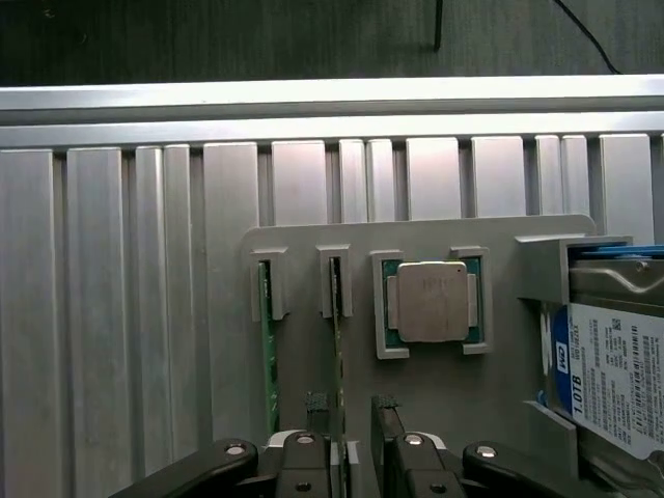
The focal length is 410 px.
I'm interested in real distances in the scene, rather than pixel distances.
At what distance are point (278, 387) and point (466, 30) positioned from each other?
120.4 centimetres

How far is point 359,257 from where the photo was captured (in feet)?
0.76

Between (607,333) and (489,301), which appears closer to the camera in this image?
(607,333)

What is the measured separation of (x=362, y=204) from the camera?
24.1 cm

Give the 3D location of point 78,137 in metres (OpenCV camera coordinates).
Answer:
(-0.147, -0.068, 0.236)

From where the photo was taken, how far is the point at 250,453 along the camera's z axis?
9.7 cm

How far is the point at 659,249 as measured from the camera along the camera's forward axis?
165mm

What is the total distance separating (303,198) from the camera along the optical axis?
0.24m

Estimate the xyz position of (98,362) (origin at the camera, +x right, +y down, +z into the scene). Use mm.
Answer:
(-135, 63, 234)

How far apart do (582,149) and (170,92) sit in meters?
0.25

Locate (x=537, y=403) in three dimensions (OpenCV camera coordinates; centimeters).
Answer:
(11.8, 8.5, 23.1)

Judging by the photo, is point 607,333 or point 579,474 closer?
point 607,333

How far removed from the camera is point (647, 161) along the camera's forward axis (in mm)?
249

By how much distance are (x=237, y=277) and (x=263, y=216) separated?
3.9 centimetres

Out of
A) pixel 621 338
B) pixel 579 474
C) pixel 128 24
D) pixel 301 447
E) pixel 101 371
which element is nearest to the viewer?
pixel 301 447

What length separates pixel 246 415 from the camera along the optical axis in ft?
0.76

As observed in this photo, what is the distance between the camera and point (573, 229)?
24.0 centimetres

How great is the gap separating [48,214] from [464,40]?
1.18 m

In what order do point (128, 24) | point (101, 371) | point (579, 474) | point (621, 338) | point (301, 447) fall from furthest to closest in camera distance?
point (128, 24) > point (101, 371) > point (579, 474) > point (621, 338) > point (301, 447)

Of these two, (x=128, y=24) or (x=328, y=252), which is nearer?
(x=328, y=252)

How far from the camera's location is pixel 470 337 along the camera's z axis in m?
0.22

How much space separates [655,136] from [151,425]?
0.35 metres

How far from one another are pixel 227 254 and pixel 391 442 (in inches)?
6.09
